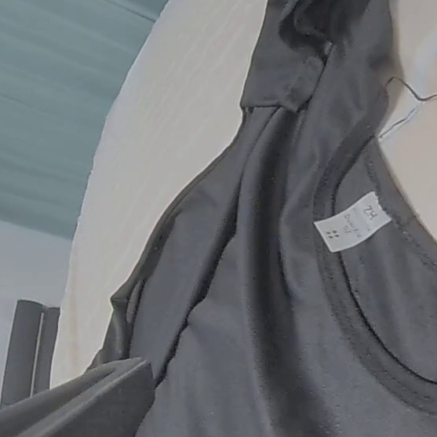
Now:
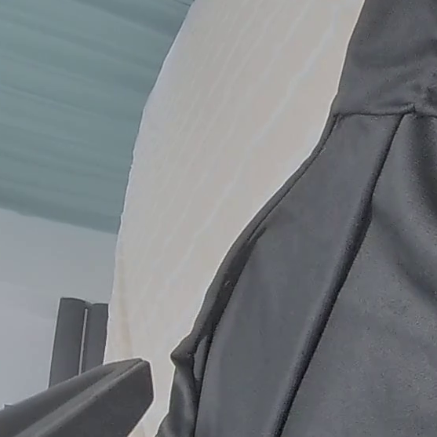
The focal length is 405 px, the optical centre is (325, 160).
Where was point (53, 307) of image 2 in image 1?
[10, 309]
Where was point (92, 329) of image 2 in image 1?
[47, 330]
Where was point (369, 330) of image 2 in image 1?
[232, 300]
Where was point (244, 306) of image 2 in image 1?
[158, 289]
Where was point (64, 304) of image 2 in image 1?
[21, 306]
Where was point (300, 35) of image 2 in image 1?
[224, 62]
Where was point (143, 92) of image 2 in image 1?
[108, 101]
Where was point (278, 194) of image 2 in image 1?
[188, 195]
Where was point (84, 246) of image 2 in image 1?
[41, 251]
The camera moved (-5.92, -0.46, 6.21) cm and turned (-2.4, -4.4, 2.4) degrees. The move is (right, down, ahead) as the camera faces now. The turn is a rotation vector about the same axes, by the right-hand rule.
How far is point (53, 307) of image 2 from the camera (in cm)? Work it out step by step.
Same point in image 1: (10, 309)
Lens distortion: too large to triangulate
Estimated depth ≈ 201.0 cm
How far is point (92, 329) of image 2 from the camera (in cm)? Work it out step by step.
Same point in image 1: (47, 330)
Lens distortion: too large to triangulate
Estimated depth ≈ 200.0 cm
